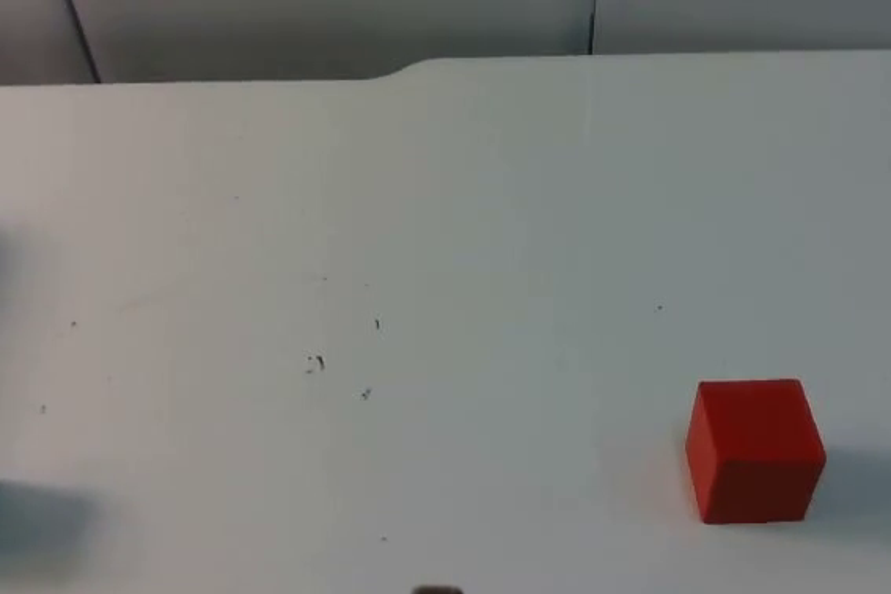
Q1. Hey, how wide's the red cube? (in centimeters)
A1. 7.0

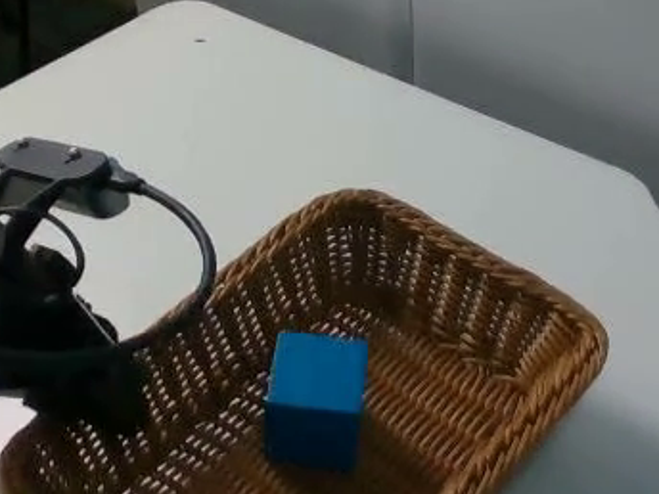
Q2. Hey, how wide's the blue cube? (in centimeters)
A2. 5.2

